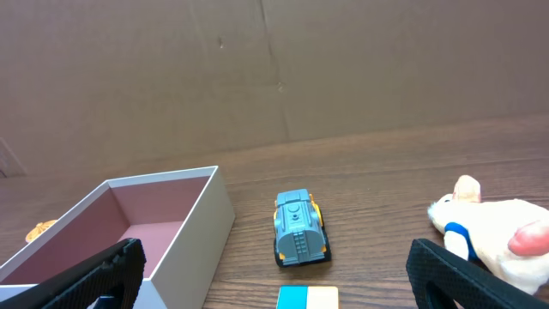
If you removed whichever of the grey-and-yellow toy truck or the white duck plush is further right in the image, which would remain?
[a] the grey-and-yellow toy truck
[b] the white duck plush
[a]
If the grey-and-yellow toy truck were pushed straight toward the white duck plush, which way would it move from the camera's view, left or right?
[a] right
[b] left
[a]
